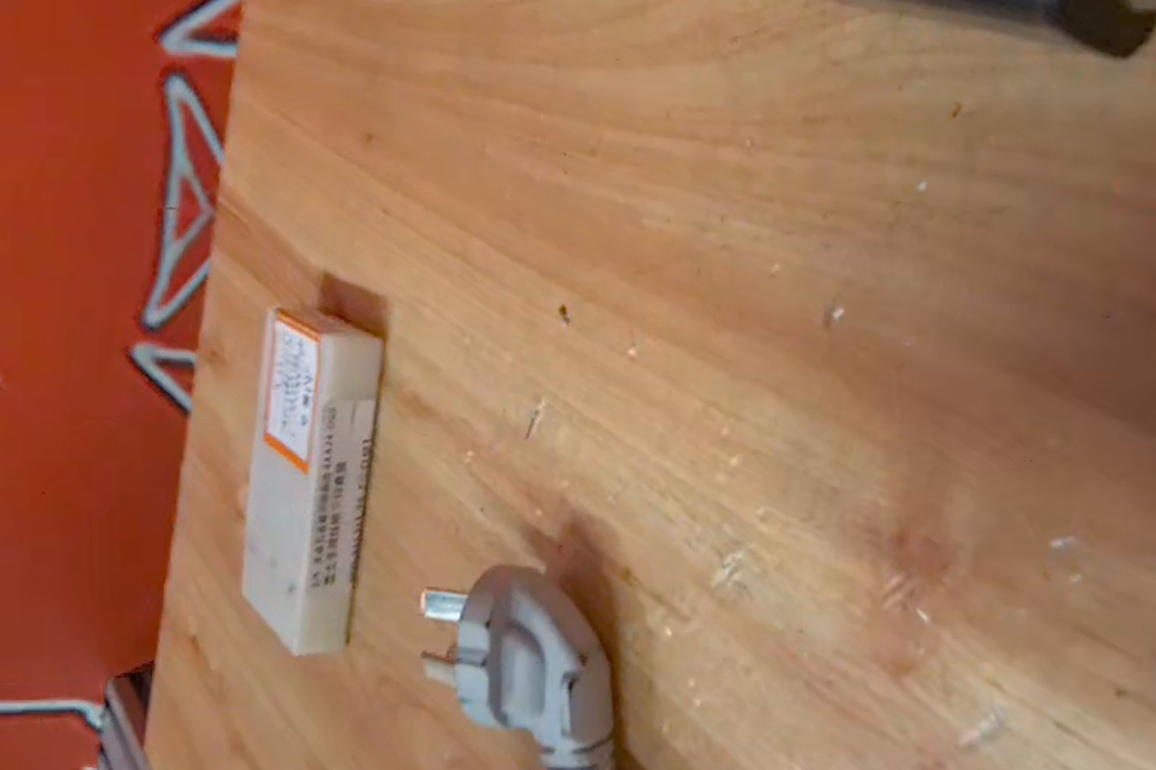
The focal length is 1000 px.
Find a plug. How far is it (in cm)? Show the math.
Location: (532, 679)
Edge pixels: (496, 727), (593, 630)
Apparent size = √((593 − 496)² + (727 − 630)²) = 137 px
Actual size ≈ 3.0 cm
Distance = focal length × actual size / apparent size = 1000 × 3.0 / 137 = 21.9 cm
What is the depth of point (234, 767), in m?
0.41
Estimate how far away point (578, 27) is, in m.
0.23
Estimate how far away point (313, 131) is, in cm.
34.1
